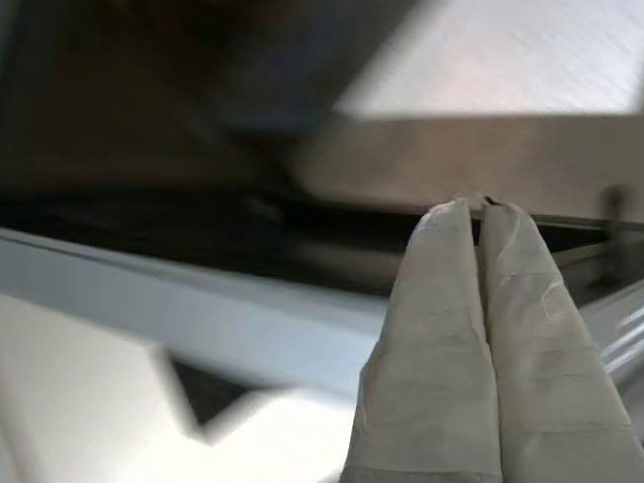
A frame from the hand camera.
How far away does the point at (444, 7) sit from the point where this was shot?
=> Maybe 47 cm.
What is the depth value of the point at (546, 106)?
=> It's roughly 42 cm from the lens.
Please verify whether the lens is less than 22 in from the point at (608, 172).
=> Yes
